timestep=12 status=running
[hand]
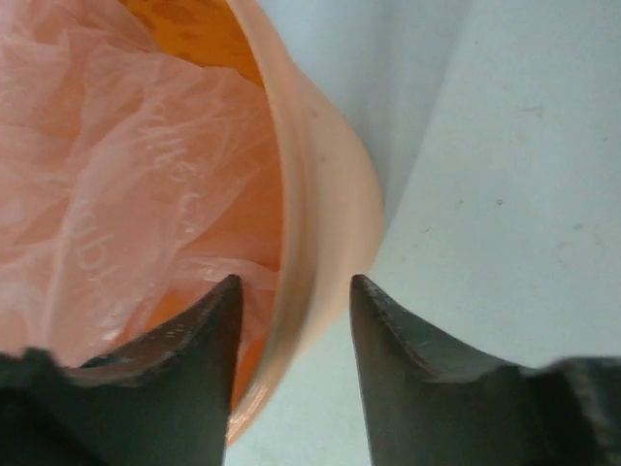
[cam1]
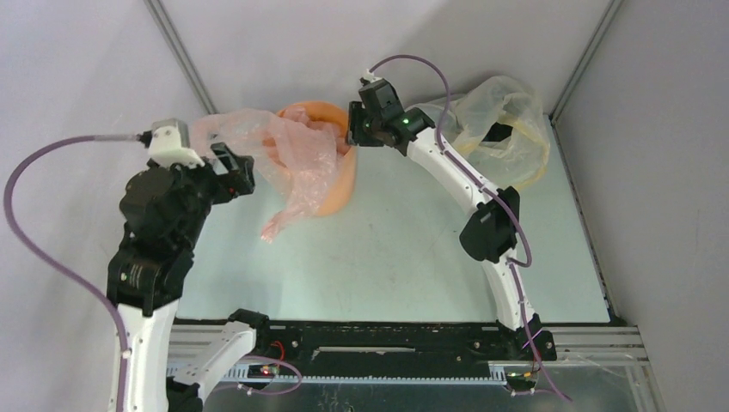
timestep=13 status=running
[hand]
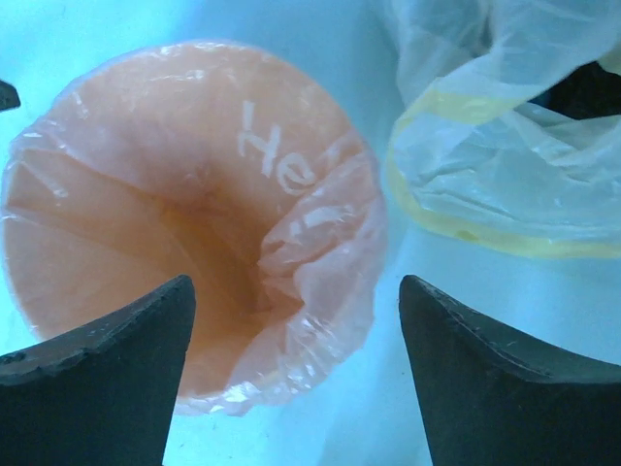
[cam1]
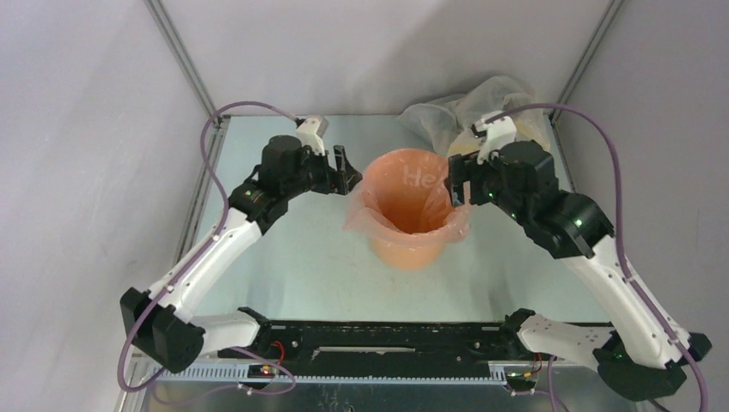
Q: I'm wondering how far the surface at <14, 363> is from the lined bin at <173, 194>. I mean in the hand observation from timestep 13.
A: 0.306 m
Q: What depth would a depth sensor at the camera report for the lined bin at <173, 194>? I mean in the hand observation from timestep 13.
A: 0.363 m
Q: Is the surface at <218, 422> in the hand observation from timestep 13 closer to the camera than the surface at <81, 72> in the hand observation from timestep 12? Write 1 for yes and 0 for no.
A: 0
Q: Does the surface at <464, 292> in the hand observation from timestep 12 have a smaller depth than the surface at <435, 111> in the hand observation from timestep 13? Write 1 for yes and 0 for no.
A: 1
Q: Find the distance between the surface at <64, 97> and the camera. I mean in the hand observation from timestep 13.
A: 0.274 m
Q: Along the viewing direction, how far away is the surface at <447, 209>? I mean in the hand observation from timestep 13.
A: 0.515 m
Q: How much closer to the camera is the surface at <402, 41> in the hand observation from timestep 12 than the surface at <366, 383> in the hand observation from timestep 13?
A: 0.123 m
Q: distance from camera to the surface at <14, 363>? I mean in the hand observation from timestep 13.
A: 0.070 m
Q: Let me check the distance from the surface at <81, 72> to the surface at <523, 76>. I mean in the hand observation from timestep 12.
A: 0.295 m
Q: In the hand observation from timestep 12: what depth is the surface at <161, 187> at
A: 0.167 m
